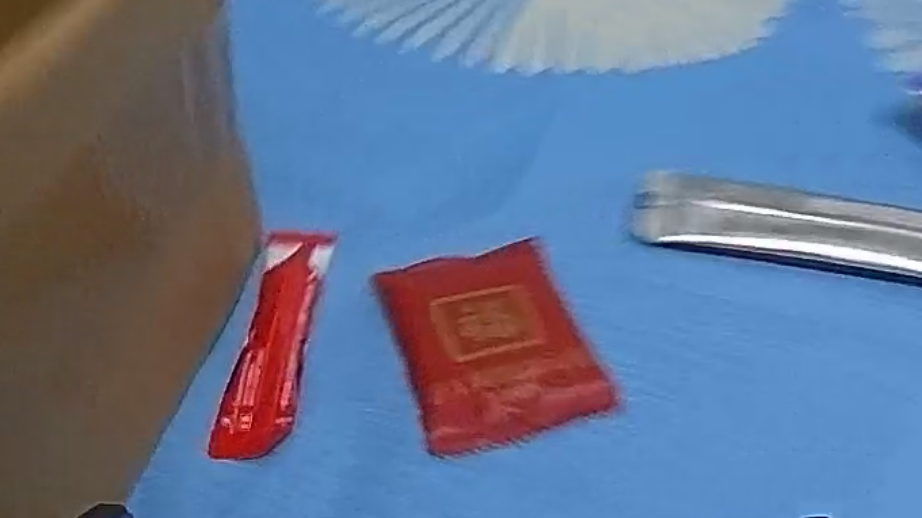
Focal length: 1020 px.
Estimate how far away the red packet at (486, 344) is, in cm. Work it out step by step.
Actual size: about 5.2 cm
Edges: (408, 370), (569, 317)
Size in pixels = sqrt((569 - 408)^2 + (370 - 317)^2) = 169 px
Distance = focal length * actual size / size in pixels = 1020 * 5.2 / 169 = 31.4 cm
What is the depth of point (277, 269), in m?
0.34
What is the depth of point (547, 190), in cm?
36.5
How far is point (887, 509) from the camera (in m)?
0.26
